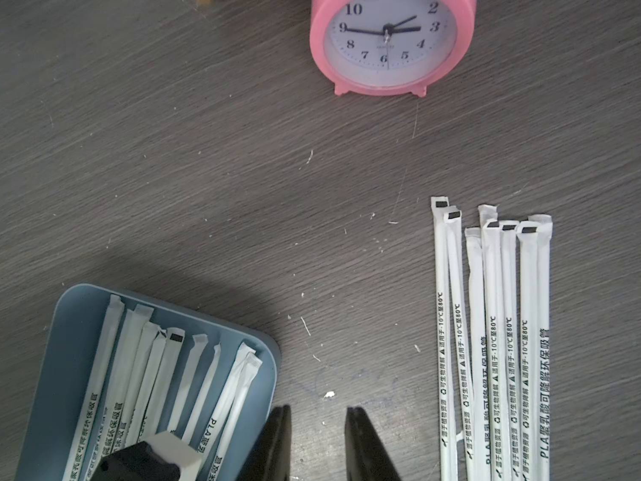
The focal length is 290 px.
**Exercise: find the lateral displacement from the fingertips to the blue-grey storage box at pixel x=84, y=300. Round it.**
Left by 8 inches.

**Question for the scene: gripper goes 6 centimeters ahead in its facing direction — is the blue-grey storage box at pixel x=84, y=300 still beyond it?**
Yep.

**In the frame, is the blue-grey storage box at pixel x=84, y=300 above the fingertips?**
Yep.

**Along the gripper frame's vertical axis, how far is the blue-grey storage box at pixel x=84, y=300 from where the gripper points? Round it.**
Down by 2 inches.

